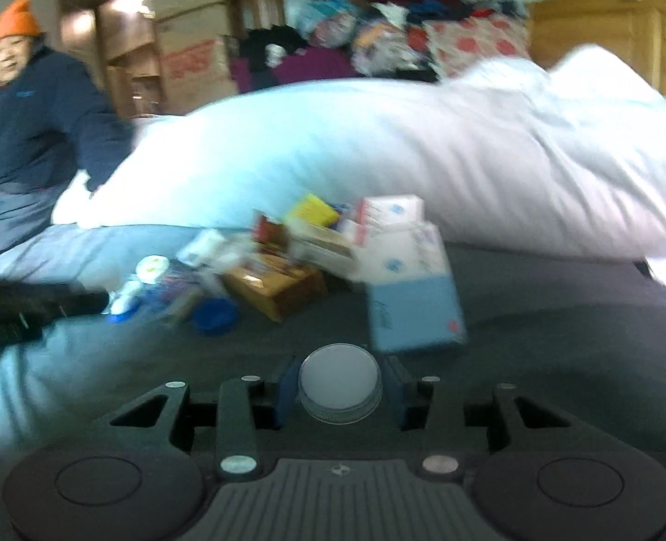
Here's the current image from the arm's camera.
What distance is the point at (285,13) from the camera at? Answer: 163.9 cm.
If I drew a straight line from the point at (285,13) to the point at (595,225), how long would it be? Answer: 212.0 cm.
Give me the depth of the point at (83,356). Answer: 27.1 cm.
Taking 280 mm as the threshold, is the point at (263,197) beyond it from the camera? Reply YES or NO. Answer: YES.
